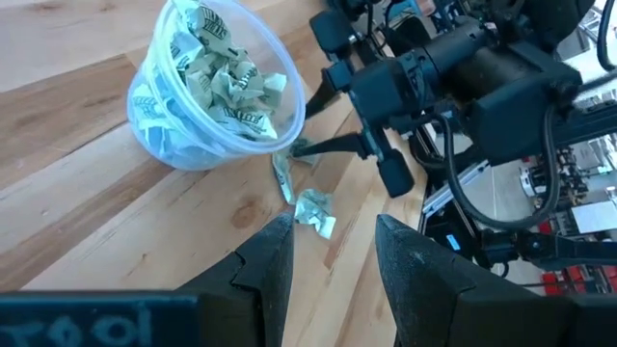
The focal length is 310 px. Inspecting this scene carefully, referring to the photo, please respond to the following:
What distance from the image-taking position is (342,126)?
1.425ft

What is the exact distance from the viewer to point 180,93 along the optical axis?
0.157 meters

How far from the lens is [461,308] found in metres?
0.061

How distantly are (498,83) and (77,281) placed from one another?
0.994 ft

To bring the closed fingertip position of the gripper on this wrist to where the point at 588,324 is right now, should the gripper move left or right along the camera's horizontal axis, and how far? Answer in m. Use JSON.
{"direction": "right", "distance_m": 0.023}

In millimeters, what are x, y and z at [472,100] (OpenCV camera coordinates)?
(126, -59, 241)

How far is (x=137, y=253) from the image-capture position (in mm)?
197

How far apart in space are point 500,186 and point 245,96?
4149 mm

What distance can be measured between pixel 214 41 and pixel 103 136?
0.318ft

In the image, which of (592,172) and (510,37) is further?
(592,172)

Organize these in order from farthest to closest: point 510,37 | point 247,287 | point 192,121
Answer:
1. point 510,37
2. point 192,121
3. point 247,287

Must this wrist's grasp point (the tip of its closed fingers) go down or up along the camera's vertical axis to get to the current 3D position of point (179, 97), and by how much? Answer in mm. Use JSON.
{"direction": "up", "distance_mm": 59}

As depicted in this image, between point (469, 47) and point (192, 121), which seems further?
point (469, 47)

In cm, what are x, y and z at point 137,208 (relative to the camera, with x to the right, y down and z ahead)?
(-11.4, 2.1, 20.5)

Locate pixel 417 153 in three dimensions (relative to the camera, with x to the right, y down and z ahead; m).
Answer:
(0.208, -0.045, 0.604)

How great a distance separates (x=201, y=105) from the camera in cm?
17.5

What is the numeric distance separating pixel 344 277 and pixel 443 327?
285 mm

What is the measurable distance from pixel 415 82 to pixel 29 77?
0.269 metres

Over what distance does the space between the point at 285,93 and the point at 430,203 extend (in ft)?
1.379

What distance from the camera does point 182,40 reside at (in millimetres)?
171

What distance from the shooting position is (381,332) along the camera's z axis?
1.200 ft

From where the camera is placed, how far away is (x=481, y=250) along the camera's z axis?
664 mm

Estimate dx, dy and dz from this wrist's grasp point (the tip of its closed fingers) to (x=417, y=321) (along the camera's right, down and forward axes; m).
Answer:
(0.018, 0.019, -0.028)

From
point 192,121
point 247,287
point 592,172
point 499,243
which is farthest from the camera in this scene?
point 592,172

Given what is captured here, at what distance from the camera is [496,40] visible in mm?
259

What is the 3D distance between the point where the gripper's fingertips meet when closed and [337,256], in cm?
24.6

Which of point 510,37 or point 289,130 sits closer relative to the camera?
point 289,130
